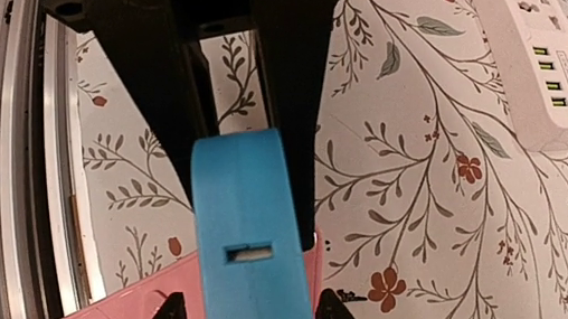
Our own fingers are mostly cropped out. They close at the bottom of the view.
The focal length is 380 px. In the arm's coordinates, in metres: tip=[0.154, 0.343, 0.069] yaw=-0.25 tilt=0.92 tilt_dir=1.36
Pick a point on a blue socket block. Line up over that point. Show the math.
Blue socket block: pixel (257, 302)
Going straight down, the gripper lands at: (250, 308)
Error right in the image ≈ 0.004 m
Error up in the image ≈ 0.002 m
Image right, in the arm's axes = (cos(yaw), sin(yaw)) = (cos(-0.25), sin(-0.25)) = (0.969, -0.247)
Image up, in the arm's axes = (-sin(yaw), cos(yaw)) = (0.247, 0.969)
Move = error right · image right + error up · image up = 0.004 · (0.969, -0.247) + 0.002 · (0.247, 0.969) = (0.004, 0.001) m
Target = tip + move = (0.154, 0.343) + (0.004, 0.001) = (0.158, 0.344) m
Length of the move = √(0.004² + 0.001²) = 0.004 m
Lined up to begin with (within 0.02 m)? 0.004 < 0.02, so yes
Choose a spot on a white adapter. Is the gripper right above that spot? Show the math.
White adapter: pixel (555, 108)
Going straight down, the gripper lands at: (250, 308)
Error right in the image ≈ 0.153 m
Error up in the image ≈ 0.072 m
Image right, in the arm's axes = (cos(yaw), sin(yaw)) = (cos(-0.25), sin(-0.25)) = (0.969, -0.247)
Image up, in the arm's axes = (-sin(yaw), cos(yaw)) = (0.247, 0.969)
Move = error right · image right + error up · image up = 0.153 · (0.969, -0.247) + 0.072 · (0.247, 0.969) = (0.166, 0.032) m
Target = tip + move = (0.154, 0.343) + (0.166, 0.032) = (0.320, 0.375) m
Length of the move = √(0.166² + 0.032²) = 0.169 m
Lined up (within 0.02 m)? 0.169 ≥ 0.02, so no
